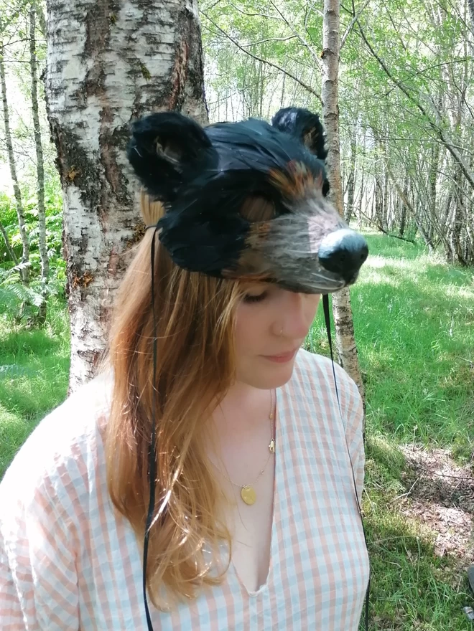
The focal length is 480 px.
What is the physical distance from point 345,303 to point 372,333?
250 cm

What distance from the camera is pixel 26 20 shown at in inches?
218

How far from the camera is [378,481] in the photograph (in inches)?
113

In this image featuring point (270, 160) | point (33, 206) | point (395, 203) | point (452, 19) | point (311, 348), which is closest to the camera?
point (270, 160)

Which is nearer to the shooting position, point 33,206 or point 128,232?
point 128,232

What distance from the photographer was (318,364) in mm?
1246

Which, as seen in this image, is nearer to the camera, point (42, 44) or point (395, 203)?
point (42, 44)

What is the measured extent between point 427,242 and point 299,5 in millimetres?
6587

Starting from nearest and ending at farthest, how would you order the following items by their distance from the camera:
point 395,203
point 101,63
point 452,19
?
point 101,63 < point 452,19 < point 395,203

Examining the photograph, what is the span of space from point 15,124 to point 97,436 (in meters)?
13.3

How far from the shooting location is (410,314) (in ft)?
17.5

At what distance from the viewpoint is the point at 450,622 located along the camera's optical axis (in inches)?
82.7

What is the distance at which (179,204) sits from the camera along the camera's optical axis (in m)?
0.76

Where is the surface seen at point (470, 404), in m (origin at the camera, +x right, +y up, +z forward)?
(1.74, -0.66, 3.54)

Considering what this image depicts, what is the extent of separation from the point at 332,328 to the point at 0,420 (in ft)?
10.5

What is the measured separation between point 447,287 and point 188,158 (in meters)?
6.76

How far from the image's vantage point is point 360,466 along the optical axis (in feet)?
4.08

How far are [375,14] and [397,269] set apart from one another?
3.97 m

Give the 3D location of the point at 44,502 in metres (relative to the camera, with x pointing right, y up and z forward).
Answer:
(-0.34, -0.33, 0.84)

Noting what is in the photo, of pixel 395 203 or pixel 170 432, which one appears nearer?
pixel 170 432

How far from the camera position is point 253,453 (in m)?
1.07

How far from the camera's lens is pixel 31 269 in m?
7.44

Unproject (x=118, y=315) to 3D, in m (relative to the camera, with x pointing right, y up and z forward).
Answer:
(-0.24, 0.00, 0.98)
